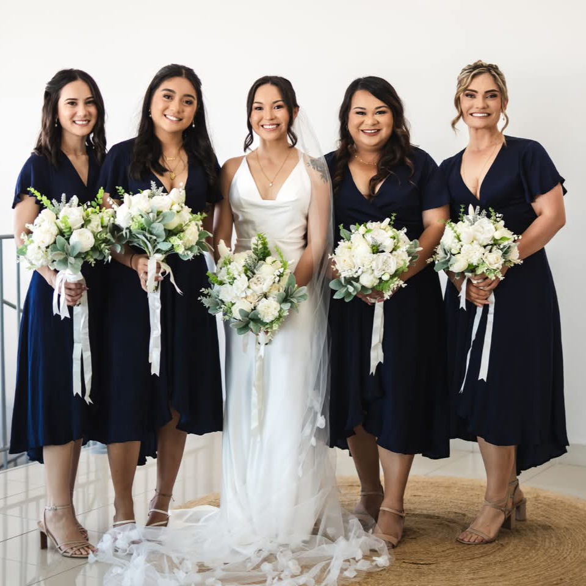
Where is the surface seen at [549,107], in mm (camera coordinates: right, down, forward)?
(1579, -1143, 4762)

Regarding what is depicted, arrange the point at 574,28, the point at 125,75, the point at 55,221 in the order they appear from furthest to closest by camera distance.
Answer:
the point at 125,75
the point at 574,28
the point at 55,221

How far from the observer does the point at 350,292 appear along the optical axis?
3119 mm

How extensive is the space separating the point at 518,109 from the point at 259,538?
316 centimetres

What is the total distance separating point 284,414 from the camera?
3.23 metres

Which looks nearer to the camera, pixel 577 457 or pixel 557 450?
pixel 557 450

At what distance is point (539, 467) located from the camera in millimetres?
4711

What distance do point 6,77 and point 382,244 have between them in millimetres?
5336

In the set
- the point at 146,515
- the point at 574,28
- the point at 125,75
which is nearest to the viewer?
the point at 146,515

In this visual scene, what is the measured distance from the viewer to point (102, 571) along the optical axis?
305cm

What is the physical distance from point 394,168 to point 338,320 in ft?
2.30

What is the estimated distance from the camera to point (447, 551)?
10.6 ft

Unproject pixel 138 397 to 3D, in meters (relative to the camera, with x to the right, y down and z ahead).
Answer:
(-0.63, 0.43, 3.15)

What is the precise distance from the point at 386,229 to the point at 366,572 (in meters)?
1.34

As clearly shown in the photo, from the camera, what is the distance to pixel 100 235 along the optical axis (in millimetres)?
2982

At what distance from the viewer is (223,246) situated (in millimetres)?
3184

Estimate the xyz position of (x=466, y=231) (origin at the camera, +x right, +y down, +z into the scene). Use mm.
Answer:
(687, -246, 3064)

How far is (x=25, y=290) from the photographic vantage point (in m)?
7.47

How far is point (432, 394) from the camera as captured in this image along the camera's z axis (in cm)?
333

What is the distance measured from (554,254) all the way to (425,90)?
1.37 m

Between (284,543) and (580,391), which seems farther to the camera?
(580,391)

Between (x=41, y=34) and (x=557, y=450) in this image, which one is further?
(x=41, y=34)

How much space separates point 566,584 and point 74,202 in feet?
7.81
